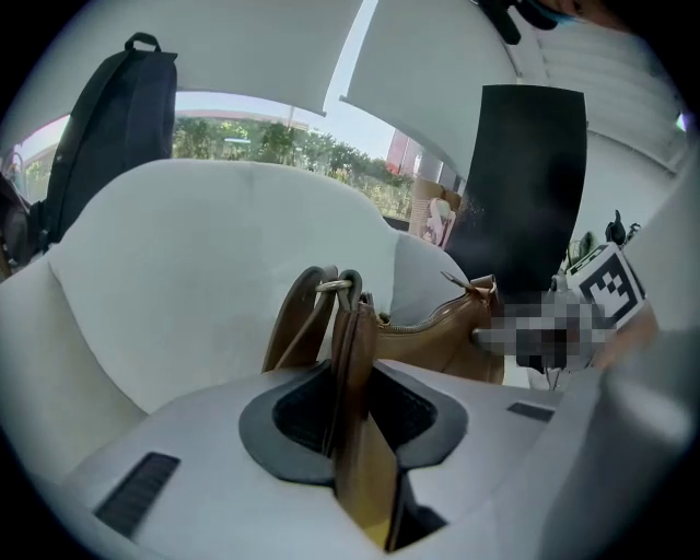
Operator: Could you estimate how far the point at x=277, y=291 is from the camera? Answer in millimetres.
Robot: The point at x=277, y=291 sits about 158mm away.
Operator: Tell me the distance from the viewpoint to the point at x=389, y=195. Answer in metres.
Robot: Roughly 0.945m from the viewpoint.
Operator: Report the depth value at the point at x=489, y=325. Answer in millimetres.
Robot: It's about 166mm away.
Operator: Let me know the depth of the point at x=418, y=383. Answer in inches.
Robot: 2.7in from the camera.
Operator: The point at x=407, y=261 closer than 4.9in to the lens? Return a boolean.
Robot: false
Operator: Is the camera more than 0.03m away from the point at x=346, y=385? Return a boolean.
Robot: true
